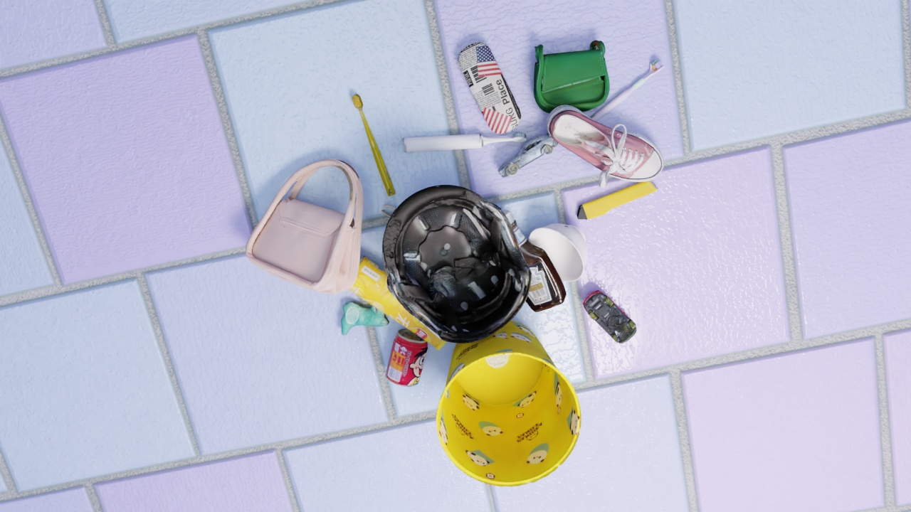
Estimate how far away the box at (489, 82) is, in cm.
114.3
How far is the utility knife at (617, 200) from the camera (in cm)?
119.5
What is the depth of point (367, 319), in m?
1.22
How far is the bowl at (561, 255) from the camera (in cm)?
118.2
